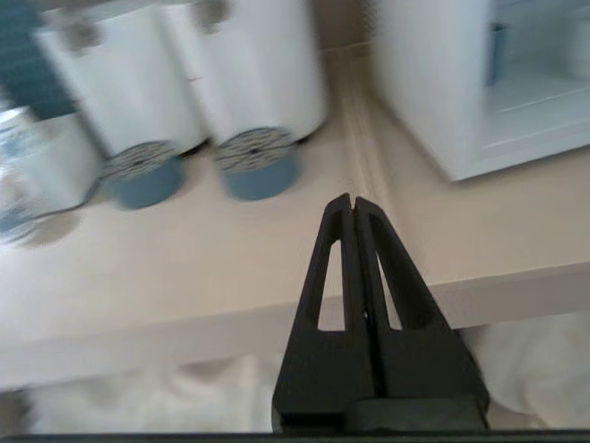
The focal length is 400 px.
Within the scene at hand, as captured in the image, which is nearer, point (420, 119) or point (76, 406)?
point (420, 119)

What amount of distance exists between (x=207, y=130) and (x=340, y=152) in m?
0.249

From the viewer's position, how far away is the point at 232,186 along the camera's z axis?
0.577 m

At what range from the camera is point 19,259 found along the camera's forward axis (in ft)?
1.977

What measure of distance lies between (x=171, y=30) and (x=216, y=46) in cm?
9.2

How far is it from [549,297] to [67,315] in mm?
546

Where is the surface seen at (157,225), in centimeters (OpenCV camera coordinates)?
(-19.7, 0.5, 58.8)

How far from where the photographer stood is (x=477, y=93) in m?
0.421

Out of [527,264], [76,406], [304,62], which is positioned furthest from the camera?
[76,406]

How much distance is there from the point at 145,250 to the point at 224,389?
33.8 centimetres

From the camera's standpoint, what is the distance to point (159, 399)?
77.4 centimetres

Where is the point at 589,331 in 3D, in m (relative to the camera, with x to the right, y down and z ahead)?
(0.479, 0.179, 0.622)

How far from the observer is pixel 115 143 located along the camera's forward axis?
0.695 meters

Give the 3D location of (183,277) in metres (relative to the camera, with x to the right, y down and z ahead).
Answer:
(-0.133, 0.066, 0.490)

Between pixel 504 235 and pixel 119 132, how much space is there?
0.597 metres

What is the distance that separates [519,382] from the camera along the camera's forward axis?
69.7 centimetres

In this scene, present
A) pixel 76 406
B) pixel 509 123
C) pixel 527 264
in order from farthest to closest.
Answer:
pixel 76 406 > pixel 509 123 > pixel 527 264

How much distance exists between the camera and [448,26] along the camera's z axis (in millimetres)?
387

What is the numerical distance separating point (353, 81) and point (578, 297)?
528mm

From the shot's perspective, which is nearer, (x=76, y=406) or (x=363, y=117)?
(x=363, y=117)

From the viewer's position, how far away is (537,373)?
0.684 metres

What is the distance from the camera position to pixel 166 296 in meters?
0.471
